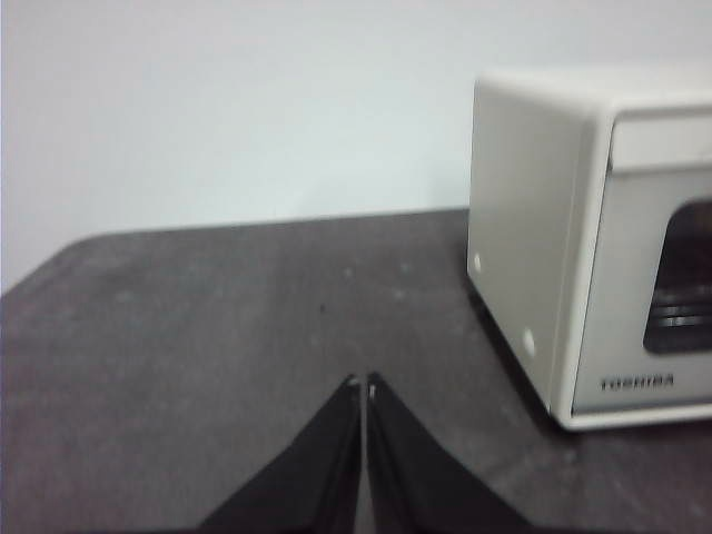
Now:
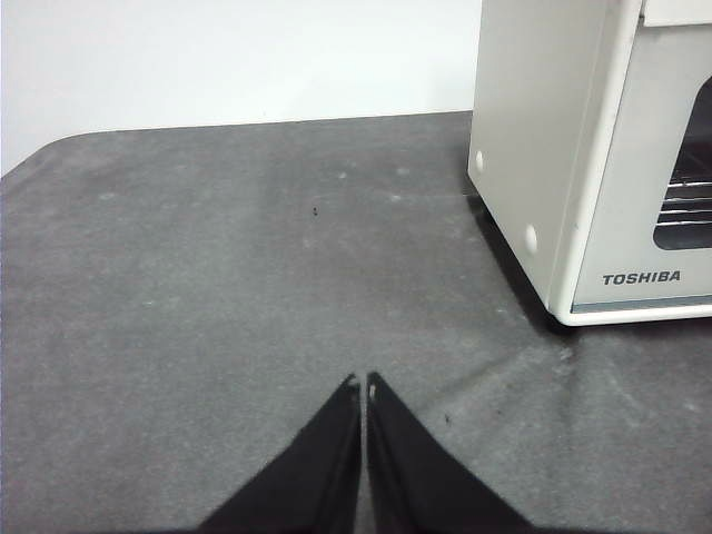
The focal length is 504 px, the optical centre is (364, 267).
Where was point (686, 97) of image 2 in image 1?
[658, 222]
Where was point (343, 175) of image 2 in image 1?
[349, 272]
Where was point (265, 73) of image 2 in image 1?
[275, 177]
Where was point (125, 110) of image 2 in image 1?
[143, 212]
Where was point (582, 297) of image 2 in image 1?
[581, 402]
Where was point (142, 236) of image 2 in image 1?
[157, 336]
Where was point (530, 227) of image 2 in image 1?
[527, 330]
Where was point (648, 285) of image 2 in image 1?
[643, 389]
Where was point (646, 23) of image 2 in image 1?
[615, 170]
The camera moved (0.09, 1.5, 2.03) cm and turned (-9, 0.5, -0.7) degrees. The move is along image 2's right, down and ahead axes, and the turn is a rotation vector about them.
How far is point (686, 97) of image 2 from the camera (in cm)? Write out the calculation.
Same point in image 1: (658, 222)
Lens distortion: small
With the camera's turn undone = (658, 222) rotated by (9, -0.5, 0.7) degrees = (661, 145)
Parallax in y = 145 - 97 = 48 px
Pixels from centre = 145 - 267 = -122 px
Depth = (focal length * move down - pixels from centre * move ahead) / parallax = (504 * 1.5 - (-122) * 2.03) / 48 = (756 - (-247.66)) / 48 = 1003.66 / 48 = 20.9 cm
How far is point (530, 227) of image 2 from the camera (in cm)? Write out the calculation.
Same point in image 1: (527, 330)
Lens distortion: small
With the camera's turn undone = (527, 330) rotated by (9, -0.5, 0.7) degrees = (521, 252)
Parallax in y = 252 - 227 = 25 px
Pixels from centre = 252 - 267 = -15 px
Depth = (focal length * move down - pixels from centre * move ahead) / parallax = (504 * 1.5 - (-15) * 2.03) / 25 = (756 - (-30.45)) / 25 = 786.45 / 25 = 31.5 cm
